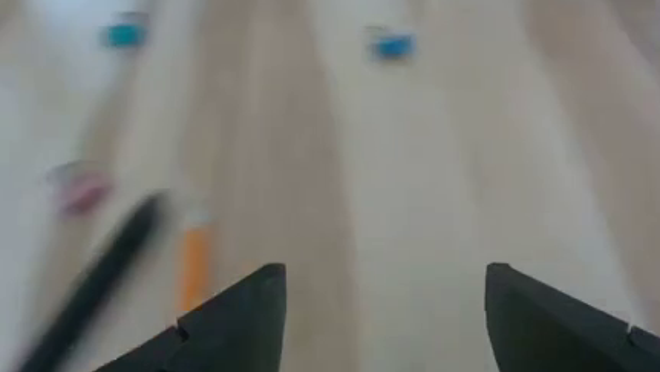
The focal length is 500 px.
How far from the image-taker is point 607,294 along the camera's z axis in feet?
0.50

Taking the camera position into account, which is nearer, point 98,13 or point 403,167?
point 403,167

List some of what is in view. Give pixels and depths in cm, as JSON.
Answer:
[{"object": "orange pencil", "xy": [195, 270], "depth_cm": 16.5}, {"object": "black pen", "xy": [92, 294], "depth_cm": 16.0}]

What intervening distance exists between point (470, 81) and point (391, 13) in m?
0.06

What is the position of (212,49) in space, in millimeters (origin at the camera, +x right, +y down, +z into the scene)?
(-54, -63, 233)

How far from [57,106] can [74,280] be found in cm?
8.9

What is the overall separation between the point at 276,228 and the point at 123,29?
0.14 m

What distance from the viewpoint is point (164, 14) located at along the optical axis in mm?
251

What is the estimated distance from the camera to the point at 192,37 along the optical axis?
239 millimetres

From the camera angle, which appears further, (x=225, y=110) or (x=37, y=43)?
(x=37, y=43)

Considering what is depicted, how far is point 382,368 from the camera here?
14.4cm

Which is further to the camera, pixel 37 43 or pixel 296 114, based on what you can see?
pixel 37 43

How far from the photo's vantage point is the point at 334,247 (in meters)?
0.17

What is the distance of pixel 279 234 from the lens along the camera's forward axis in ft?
0.56

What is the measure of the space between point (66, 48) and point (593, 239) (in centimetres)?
24.1

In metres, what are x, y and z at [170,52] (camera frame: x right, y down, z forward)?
(-0.074, -0.061, 0.233)

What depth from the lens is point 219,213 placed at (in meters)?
0.18

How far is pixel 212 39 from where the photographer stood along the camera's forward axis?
0.779ft
